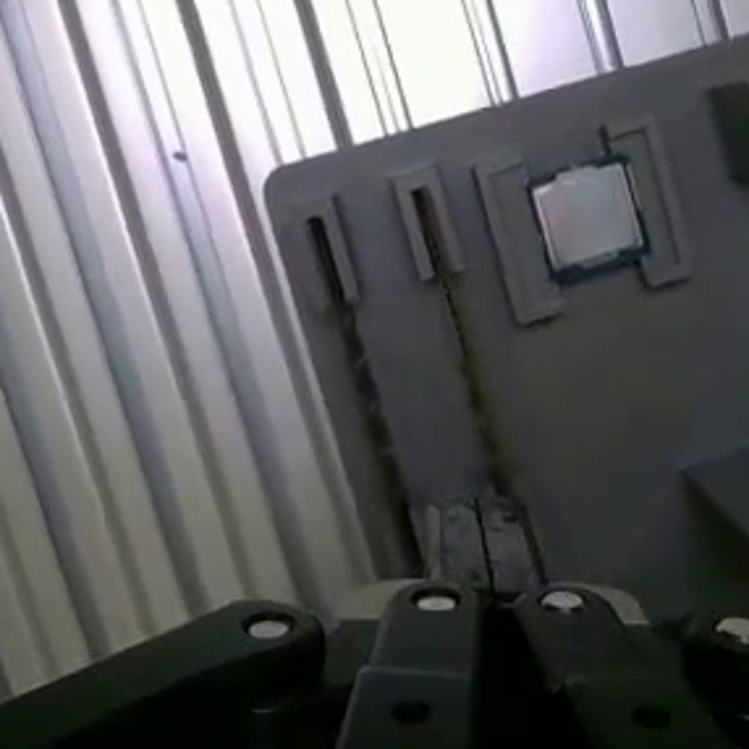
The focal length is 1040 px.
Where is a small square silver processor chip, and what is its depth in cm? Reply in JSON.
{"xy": [587, 205], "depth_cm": 35.3}
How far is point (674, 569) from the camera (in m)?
0.375
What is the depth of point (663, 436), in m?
0.372
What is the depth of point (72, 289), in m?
0.369
